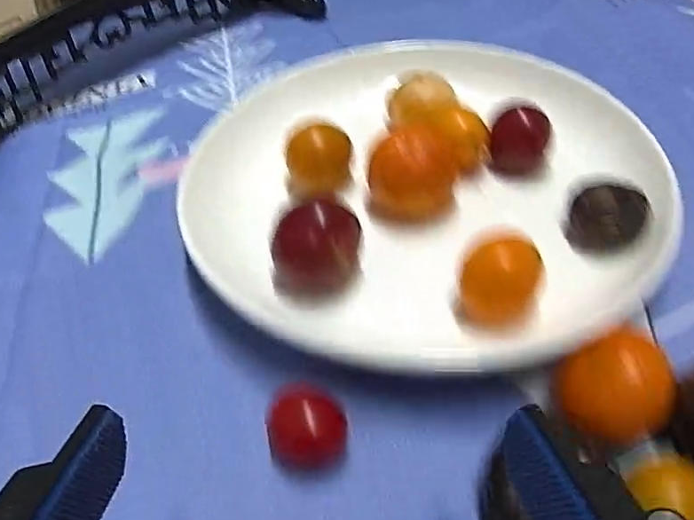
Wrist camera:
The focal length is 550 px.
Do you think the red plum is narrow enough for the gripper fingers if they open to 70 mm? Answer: yep
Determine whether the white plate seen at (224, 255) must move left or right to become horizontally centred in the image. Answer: right
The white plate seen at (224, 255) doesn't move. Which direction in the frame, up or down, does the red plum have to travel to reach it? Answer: up
